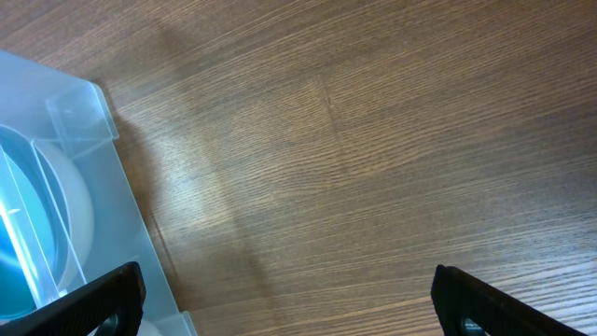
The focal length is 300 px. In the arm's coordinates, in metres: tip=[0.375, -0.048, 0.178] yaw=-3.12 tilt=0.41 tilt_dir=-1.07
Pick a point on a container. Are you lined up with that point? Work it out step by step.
Container: pixel (73, 231)
Spot straight below the gripper: (337, 192)
Error right in the picture ≈ -0.202 m
Error up in the picture ≈ -0.028 m
Picture right, in the arm's axes = (cos(yaw), sin(yaw)) = (cos(-3.12), sin(-3.12)) = (-1.000, -0.022)
Picture up, in the arm's axes = (-sin(yaw), cos(yaw)) = (0.022, -1.000)
Move = error right · picture right + error up · picture up = -0.202 · (-1.000, -0.022) + (-0.028) · (0.022, -1.000) = (0.201, 0.032) m
Target = tip + move = (0.375, -0.048) + (0.201, 0.032) = (0.576, -0.016) m
Length of the move = √(0.201² + 0.032²) = 0.204 m
Lined up (within 0.02 m)? 0.204 ≥ 0.02, so no
